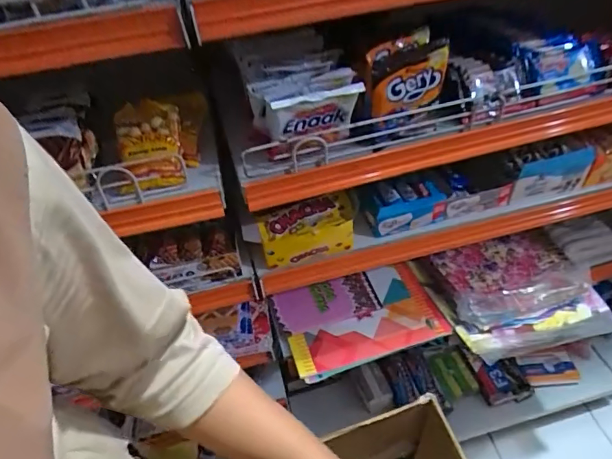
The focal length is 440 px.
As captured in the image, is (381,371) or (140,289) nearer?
(140,289)

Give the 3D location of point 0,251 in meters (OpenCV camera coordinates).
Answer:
(-0.139, 0.010, 0.199)

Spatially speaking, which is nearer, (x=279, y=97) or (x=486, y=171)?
(x=279, y=97)

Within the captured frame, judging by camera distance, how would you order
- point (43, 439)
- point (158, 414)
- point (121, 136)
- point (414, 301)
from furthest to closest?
point (414, 301) > point (121, 136) > point (158, 414) > point (43, 439)

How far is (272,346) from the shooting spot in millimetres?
828

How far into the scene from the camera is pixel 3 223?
20.1 centimetres

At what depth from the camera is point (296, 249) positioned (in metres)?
0.667

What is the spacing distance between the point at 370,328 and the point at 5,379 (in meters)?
0.723

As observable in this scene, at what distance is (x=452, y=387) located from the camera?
1.190 m

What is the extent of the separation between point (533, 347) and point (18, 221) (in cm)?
82.7

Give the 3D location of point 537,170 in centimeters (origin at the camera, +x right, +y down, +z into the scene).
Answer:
(37.8, -9.6, 71.5)

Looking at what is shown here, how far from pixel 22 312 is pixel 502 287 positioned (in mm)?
833

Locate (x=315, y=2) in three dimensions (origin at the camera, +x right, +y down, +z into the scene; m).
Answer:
(0.009, -0.223, 0.430)

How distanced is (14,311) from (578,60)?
686 mm

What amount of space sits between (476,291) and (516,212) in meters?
0.188

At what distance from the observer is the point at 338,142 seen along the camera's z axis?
1.786 feet

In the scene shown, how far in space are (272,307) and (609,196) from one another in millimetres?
658

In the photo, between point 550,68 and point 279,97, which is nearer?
point 279,97

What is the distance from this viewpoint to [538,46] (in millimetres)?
605

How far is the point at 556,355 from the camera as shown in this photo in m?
1.216

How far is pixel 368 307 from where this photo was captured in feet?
2.936

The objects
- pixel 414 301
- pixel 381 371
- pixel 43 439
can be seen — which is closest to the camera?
pixel 43 439

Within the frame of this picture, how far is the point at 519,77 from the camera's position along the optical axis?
620mm
